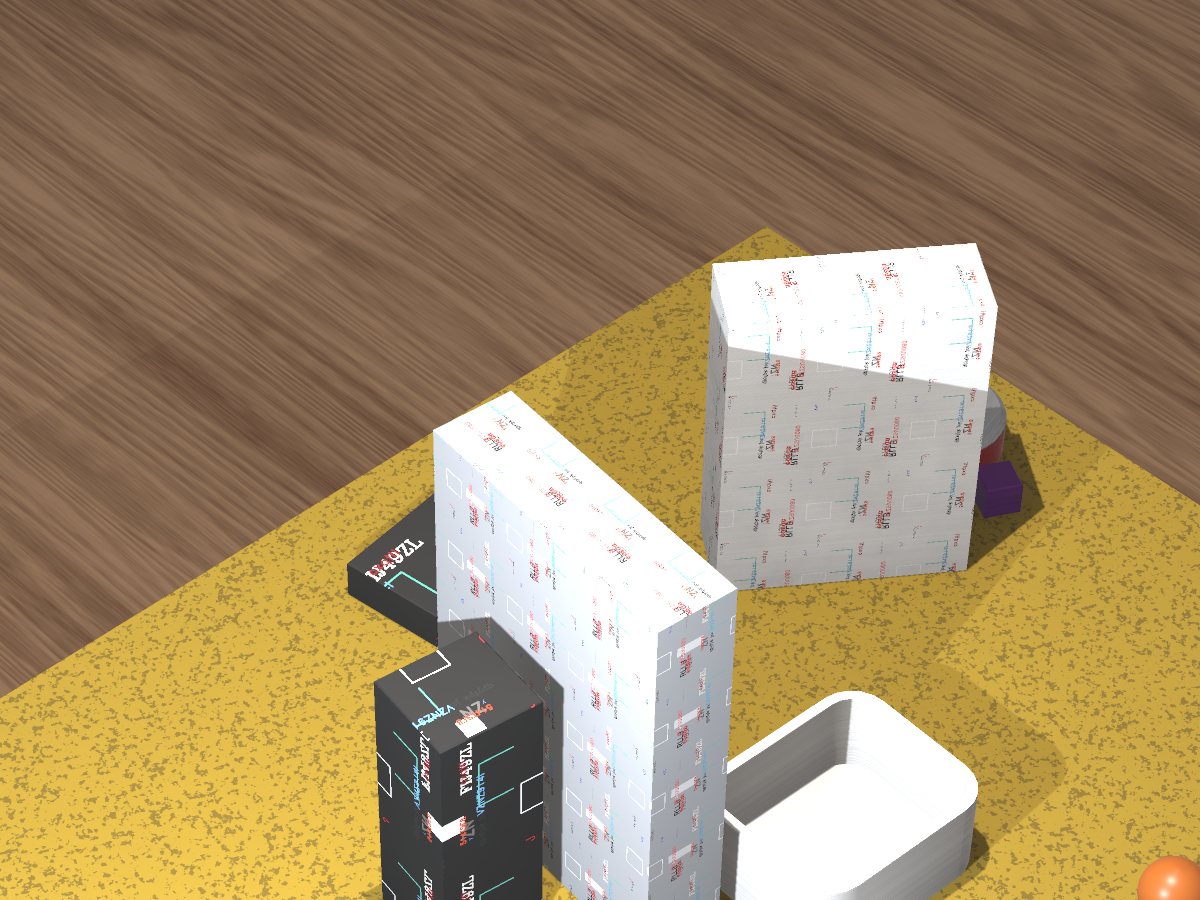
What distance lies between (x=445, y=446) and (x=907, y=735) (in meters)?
0.34

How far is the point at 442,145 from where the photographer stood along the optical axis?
397.0 centimetres

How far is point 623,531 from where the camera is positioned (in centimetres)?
190.0

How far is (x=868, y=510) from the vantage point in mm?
2224

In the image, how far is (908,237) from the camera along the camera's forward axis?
3862 millimetres

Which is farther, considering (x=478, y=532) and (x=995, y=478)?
(x=995, y=478)

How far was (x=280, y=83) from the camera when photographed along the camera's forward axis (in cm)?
405.0

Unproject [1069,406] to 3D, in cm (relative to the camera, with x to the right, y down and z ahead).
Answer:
(48.6, -4.5, 366.1)

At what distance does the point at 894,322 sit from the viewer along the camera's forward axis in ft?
6.96

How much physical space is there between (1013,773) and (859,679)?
118 millimetres

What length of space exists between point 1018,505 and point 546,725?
0.45m

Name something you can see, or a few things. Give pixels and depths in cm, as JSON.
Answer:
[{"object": "cube", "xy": [998, 489], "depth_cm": 229.5}]

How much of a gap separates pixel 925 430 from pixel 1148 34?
2.07 meters

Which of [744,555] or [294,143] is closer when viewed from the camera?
[744,555]

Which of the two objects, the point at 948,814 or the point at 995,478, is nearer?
the point at 948,814

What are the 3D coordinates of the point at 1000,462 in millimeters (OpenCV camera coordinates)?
(262, 8, 2313)

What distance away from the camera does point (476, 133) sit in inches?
156.97

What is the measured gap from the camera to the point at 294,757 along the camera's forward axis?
214.6cm
